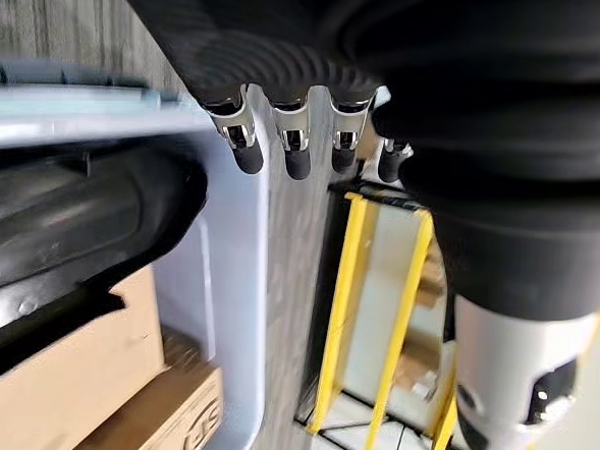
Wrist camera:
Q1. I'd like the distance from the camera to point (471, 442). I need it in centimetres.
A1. 8 centimetres

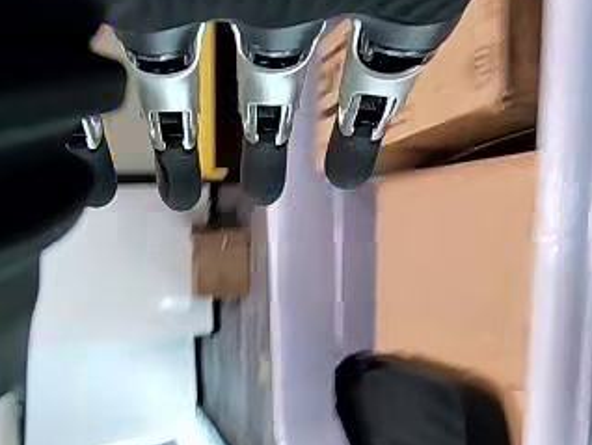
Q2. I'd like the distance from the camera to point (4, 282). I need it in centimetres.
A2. 6 centimetres

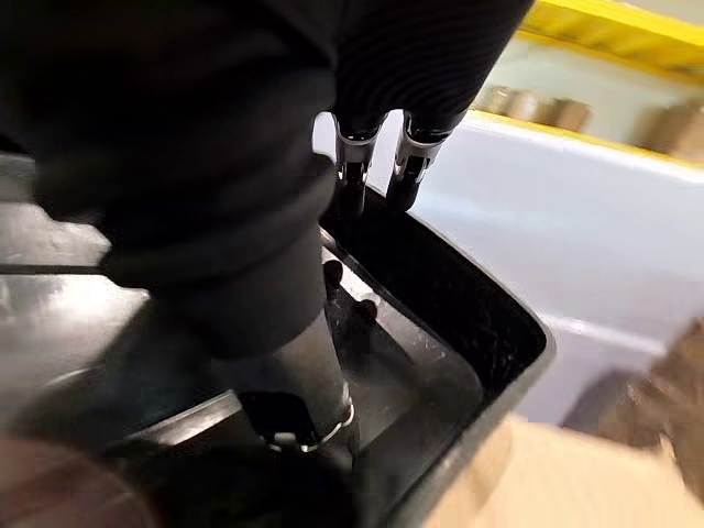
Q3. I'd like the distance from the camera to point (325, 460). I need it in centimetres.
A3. 11 centimetres

